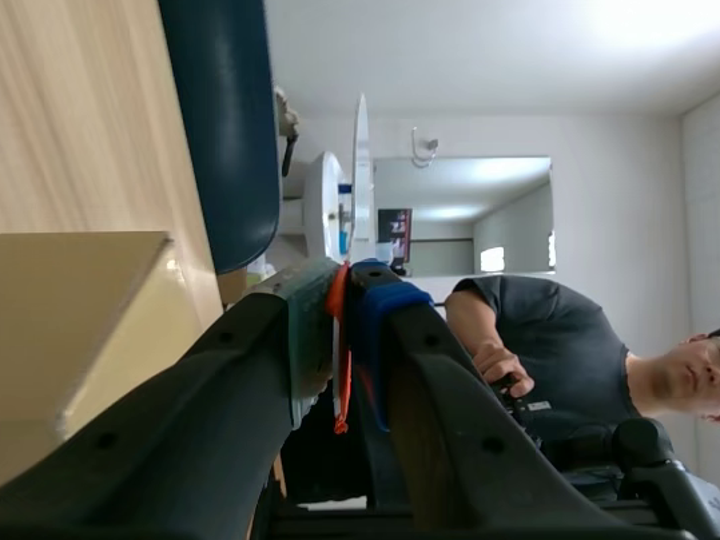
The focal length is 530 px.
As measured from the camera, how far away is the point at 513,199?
300.4 cm

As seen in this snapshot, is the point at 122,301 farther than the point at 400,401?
Yes

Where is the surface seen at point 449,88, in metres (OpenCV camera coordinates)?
(0.416, -0.840, 2.392)

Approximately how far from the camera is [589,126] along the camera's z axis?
2662 mm

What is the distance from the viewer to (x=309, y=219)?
2.42 meters

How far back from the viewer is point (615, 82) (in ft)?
7.45

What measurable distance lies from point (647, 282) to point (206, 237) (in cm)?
264.5

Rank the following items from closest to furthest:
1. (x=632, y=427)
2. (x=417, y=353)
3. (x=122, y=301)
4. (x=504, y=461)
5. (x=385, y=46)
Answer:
(x=504, y=461), (x=417, y=353), (x=122, y=301), (x=632, y=427), (x=385, y=46)

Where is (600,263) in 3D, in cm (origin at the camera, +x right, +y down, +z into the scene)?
(125.8, -3.1, 265.4)

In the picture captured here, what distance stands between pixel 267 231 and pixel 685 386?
91.9 cm

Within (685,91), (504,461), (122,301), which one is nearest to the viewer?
(504,461)

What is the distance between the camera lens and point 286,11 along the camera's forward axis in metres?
1.80

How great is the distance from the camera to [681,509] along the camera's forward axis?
79.1cm

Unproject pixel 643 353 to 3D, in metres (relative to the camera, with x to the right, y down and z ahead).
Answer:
(1.479, 0.437, 2.630)

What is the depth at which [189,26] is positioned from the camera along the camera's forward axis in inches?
20.10

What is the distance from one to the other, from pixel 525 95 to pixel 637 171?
30.14 inches

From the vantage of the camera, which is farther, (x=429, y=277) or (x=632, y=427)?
(x=429, y=277)

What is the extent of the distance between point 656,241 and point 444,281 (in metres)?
1.13

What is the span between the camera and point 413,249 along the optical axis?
302.5cm

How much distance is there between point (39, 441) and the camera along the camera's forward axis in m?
0.15

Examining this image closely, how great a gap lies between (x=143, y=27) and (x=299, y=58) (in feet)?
5.99

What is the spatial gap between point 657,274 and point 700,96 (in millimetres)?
898

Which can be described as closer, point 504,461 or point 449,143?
point 504,461
